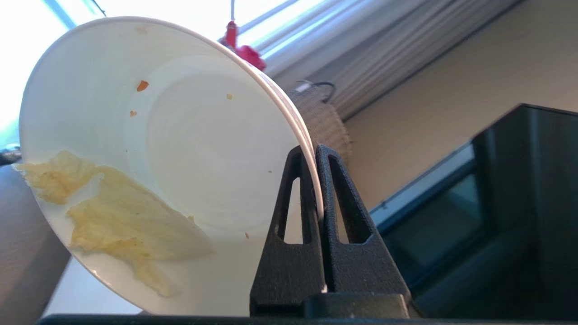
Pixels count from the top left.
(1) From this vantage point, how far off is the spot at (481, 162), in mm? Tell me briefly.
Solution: Maybe 834 millimeters.
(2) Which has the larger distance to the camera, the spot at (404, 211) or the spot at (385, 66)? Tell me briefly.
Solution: Farther: the spot at (385, 66)
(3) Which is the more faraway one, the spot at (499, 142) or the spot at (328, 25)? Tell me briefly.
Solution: The spot at (328, 25) is further.
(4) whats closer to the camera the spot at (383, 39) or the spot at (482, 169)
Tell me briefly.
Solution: The spot at (482, 169), it seems.
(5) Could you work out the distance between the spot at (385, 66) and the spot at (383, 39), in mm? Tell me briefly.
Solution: It's about 146 millimeters.
